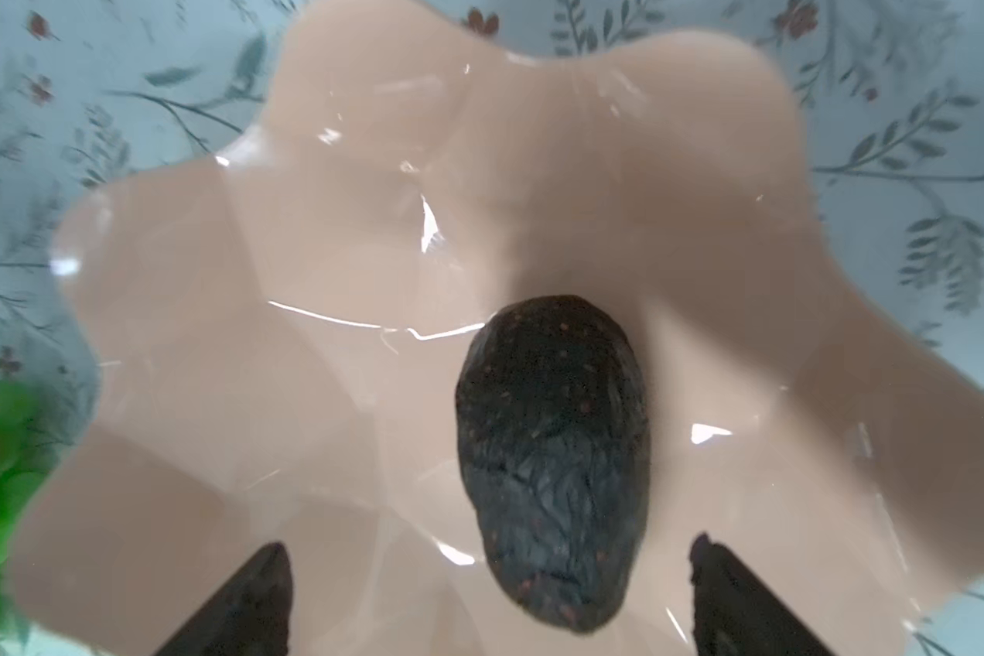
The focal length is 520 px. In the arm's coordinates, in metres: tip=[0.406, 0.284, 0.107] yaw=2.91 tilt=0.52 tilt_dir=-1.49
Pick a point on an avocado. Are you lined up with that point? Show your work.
Avocado: at (551, 460)
Going straight down, the gripper lands at: (525, 503)
Offset right in the picture ≈ 0.007 m
Offset up in the picture ≈ 0.010 m
Picture right, in the arm's axes = (cos(yaw), sin(yaw)) = (cos(2.91), sin(2.91)) = (-0.973, 0.230)
Picture up, in the arm's axes = (-sin(yaw), cos(yaw)) = (-0.230, -0.973)
Move = offset right * picture right + offset up * picture up = 0.007 * (-0.973, 0.230) + 0.010 * (-0.230, -0.973) = (-0.009, -0.008) m
Target = tip + move = (0.406, 0.284) + (-0.009, -0.008) = (0.397, 0.276) m
Length of the move = sqrt((-0.009)^2 + (-0.008)^2) = 0.012 m
Lined up (within 0.02 m)? 0.012 < 0.02, so yes
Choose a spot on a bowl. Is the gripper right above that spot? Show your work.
Bowl: at (165, 275)
Going straight down, the gripper lands at: (525, 503)
Offset right in the picture ≈ -0.104 m
Offset up in the picture ≈ 0.053 m
Picture right, in the arm's axes = (cos(yaw), sin(yaw)) = (cos(2.91), sin(2.91)) = (-0.973, 0.230)
Picture up, in the arm's axes = (-sin(yaw), cos(yaw)) = (-0.230, -0.973)
Move = offset right * picture right + offset up * picture up = -0.104 * (-0.973, 0.230) + 0.053 * (-0.230, -0.973) = (0.089, -0.075) m
Target = tip + move = (0.406, 0.284) + (0.089, -0.075) = (0.495, 0.209) m
Length of the move = sqrt(0.089^2 + (-0.075)^2) = 0.116 m
Lined up (within 0.02 m)? 0.116 >= 0.02, so no
